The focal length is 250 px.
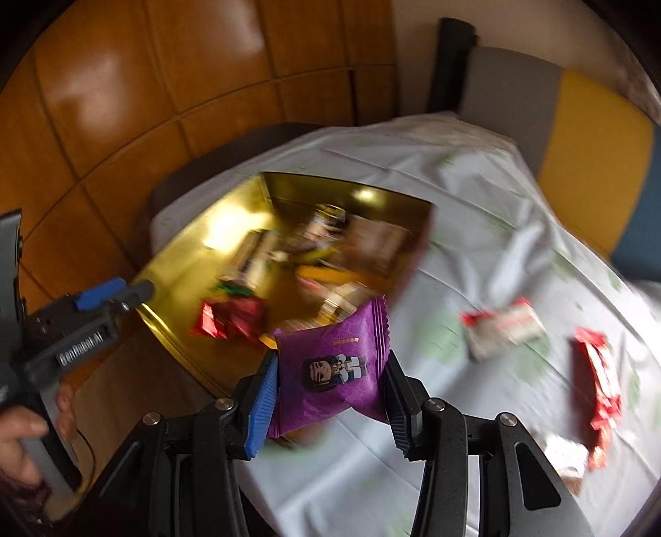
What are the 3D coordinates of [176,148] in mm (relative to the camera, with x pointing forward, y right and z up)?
(629, -502, 460)

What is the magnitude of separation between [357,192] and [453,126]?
587 mm

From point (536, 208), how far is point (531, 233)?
3.68 inches

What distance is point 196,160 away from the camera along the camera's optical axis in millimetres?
651

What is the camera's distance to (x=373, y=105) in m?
1.030

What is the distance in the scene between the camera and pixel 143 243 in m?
0.728

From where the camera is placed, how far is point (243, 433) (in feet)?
0.223

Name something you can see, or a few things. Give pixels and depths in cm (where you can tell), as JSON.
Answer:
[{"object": "purple packet", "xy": [330, 343], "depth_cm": 10.8}, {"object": "tin", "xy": [186, 256], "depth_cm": 30.7}, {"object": "long red packet", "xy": [598, 379]}, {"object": "red-and-white packet", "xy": [503, 326], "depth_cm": 19.5}]

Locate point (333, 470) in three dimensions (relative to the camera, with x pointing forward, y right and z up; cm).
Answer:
(15.6, 0.3, -13.7)

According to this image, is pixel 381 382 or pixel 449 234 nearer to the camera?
pixel 381 382

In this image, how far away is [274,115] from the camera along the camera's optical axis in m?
0.791

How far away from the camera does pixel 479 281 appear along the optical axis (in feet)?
0.789

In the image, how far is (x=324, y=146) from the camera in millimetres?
512

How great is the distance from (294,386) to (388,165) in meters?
0.423

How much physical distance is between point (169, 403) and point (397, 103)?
70.69 inches

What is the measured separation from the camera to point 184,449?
6.2 centimetres

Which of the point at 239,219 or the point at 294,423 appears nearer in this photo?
the point at 294,423

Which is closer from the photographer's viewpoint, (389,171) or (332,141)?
(389,171)
